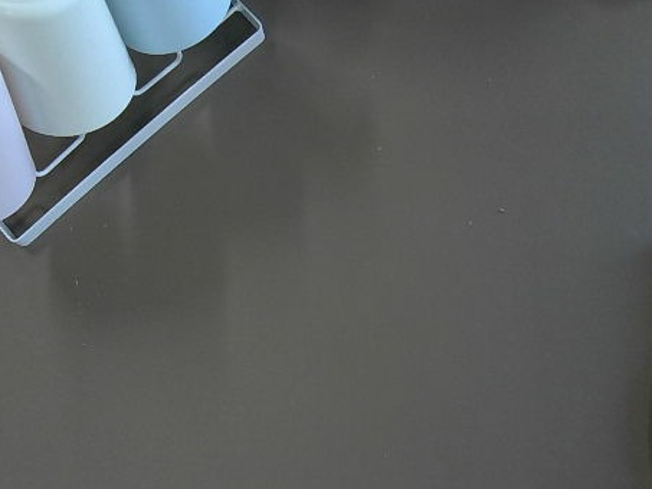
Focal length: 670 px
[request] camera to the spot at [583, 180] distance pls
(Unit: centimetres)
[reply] Around 44.0 cm.
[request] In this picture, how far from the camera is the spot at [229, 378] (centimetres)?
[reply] Around 42.2 cm.
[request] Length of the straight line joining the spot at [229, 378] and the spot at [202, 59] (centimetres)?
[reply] Around 22.2 cm.
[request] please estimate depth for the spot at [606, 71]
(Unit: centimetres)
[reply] Around 45.6 cm.
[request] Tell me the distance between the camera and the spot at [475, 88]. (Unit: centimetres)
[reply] Around 45.8 cm.
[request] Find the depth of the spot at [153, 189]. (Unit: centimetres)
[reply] Around 45.4 cm.
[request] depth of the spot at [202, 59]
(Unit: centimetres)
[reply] Around 47.0 cm.
